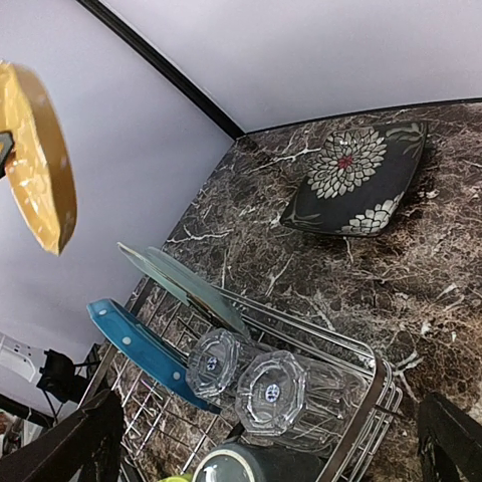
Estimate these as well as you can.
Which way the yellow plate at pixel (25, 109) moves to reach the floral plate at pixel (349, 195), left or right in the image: right.
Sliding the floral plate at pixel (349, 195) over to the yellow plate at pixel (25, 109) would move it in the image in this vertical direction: up.
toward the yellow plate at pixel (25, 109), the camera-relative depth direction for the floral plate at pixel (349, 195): closer
